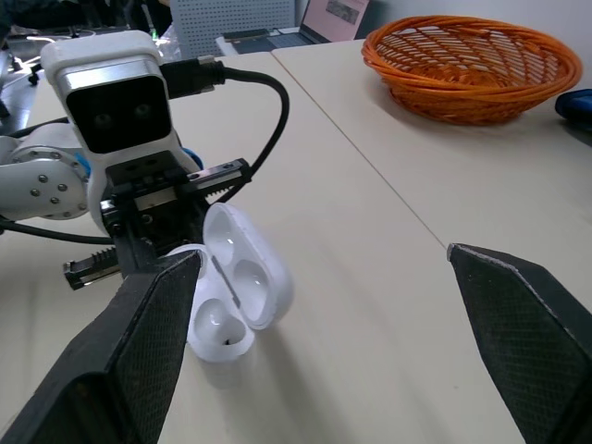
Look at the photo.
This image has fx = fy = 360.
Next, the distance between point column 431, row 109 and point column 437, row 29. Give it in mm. 218 mm
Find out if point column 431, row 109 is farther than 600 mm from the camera No
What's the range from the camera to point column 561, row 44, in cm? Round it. 49 cm
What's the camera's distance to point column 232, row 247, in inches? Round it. 5 in
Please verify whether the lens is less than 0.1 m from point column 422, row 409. No
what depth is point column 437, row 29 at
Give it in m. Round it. 0.61 m
